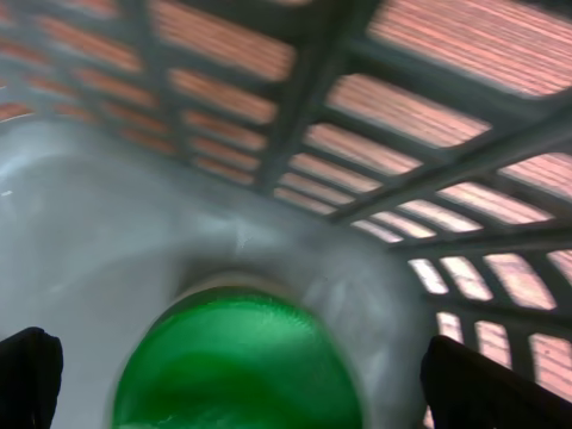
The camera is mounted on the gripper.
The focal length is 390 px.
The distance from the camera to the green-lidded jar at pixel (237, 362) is 9.6 cm.
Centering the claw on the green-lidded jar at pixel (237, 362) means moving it 0.1 cm right and 0.3 cm down.
